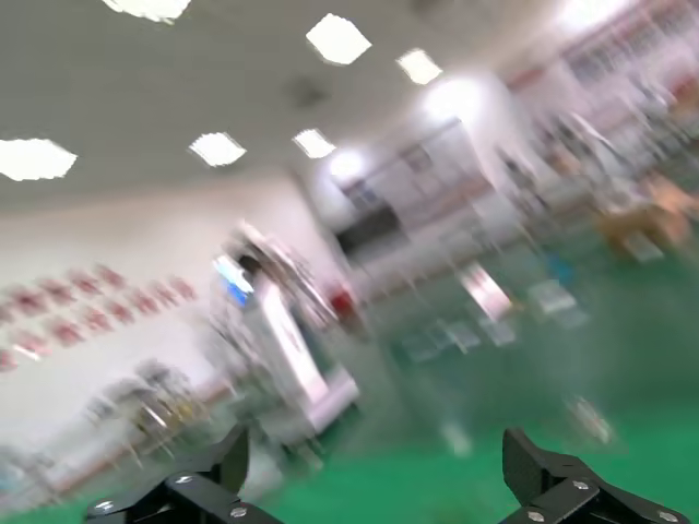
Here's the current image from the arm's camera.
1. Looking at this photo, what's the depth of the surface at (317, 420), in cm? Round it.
290 cm
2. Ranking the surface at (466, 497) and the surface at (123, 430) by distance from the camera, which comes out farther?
the surface at (123, 430)
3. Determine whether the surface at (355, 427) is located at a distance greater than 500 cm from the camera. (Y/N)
N
